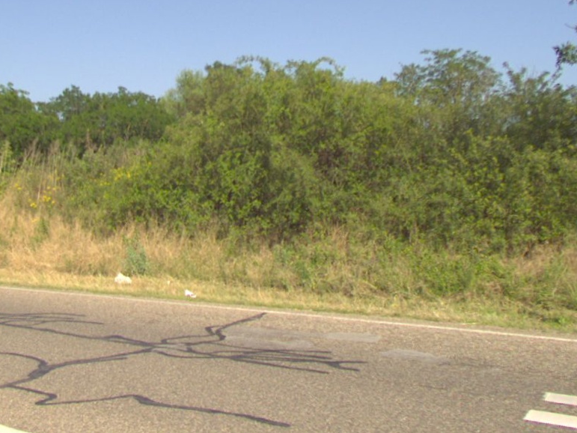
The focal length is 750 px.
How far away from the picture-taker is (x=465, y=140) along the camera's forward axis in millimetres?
13786

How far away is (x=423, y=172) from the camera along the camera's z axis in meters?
13.3

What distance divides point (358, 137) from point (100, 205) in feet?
17.0

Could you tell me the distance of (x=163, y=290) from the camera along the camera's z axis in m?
11.9

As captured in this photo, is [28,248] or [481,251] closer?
[481,251]

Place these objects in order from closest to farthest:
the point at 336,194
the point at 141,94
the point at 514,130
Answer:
1. the point at 514,130
2. the point at 336,194
3. the point at 141,94

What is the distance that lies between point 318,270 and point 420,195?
1.98m

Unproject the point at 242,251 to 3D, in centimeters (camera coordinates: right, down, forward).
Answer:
(-86, 61, 1362)

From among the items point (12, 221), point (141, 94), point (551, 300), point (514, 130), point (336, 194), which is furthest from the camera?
point (141, 94)

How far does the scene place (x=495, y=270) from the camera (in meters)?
11.2

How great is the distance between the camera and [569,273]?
10.8 meters

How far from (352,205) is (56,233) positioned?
655 centimetres

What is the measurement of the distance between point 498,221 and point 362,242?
6.87ft

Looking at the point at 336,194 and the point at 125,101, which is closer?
the point at 336,194

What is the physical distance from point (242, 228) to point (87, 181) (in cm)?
465

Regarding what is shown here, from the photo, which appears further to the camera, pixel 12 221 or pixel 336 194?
pixel 12 221

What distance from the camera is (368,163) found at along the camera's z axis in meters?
13.5

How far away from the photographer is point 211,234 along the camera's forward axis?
14.3 meters

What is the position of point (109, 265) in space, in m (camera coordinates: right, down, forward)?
(-3.34, 0.90, 13.72)

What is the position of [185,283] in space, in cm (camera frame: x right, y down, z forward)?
(-174, 111, 1261)

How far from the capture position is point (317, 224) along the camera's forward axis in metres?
13.8

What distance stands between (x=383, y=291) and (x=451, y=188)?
2073 mm

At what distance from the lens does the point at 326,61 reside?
15278 millimetres
